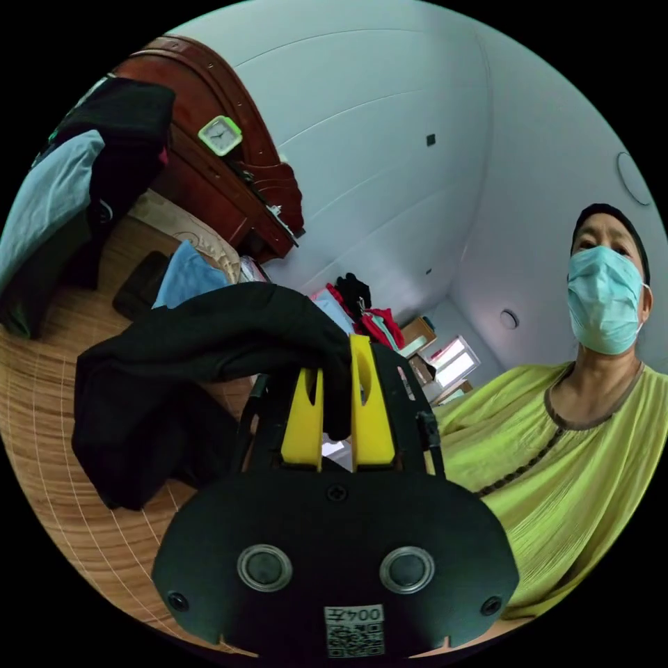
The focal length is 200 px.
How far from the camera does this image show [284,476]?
0.049 m

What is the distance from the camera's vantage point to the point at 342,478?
49mm

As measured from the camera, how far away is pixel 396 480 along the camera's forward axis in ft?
0.156

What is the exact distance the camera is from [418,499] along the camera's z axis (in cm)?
4.2

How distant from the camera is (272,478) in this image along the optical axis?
48 millimetres
